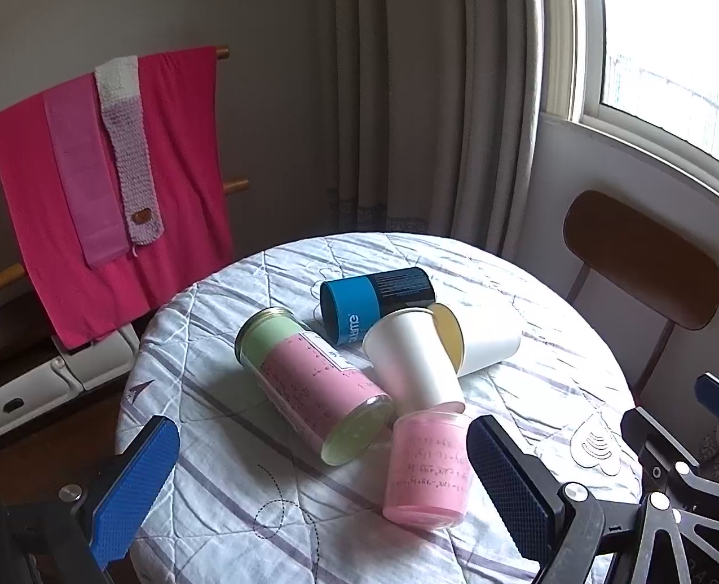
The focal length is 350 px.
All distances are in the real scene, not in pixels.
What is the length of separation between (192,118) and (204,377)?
880mm

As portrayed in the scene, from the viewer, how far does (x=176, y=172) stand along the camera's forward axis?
2.882ft

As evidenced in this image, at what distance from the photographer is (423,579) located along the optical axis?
0.548ft

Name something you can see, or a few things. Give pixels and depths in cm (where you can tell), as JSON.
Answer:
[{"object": "pink cup", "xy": [427, 472], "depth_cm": 18.7}, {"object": "tall pink-and-green glass cup", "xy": [314, 384]}, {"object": "round quilted table", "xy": [305, 556], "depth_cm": 17.9}, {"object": "blue-and-black cup", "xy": [373, 305], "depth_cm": 32.8}]

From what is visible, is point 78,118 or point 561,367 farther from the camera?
point 78,118

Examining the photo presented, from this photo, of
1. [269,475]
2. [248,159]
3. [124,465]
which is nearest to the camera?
[124,465]

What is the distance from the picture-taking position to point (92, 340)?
2.876 ft

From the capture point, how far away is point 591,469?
0.739 feet

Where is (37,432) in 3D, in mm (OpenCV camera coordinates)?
(-1231, 523, 818)

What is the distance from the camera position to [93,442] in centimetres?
86.6

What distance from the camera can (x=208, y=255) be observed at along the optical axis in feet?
3.481

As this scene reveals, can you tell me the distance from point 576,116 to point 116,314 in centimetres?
146.6

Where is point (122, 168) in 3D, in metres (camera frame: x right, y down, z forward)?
(-0.648, -0.364, 0.763)

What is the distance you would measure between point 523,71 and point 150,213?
1062mm

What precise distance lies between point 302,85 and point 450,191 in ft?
2.696

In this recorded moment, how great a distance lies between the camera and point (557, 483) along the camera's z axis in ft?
0.226

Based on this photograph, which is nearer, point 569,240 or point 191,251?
point 569,240

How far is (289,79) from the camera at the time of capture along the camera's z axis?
1232 millimetres
